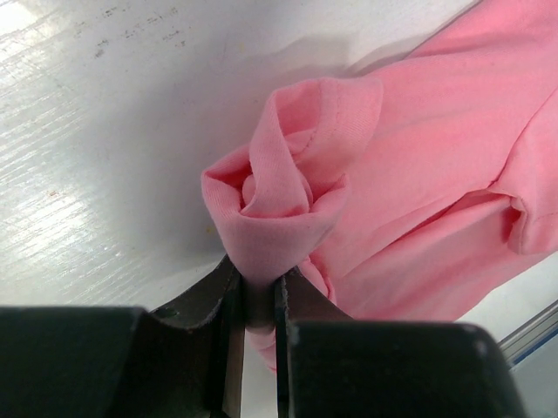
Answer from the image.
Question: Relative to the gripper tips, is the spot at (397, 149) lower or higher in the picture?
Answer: higher

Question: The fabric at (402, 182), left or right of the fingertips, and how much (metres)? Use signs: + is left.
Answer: -0.067

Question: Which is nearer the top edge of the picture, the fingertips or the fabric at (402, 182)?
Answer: the fabric at (402, 182)

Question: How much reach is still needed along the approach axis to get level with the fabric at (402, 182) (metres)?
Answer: 0.037

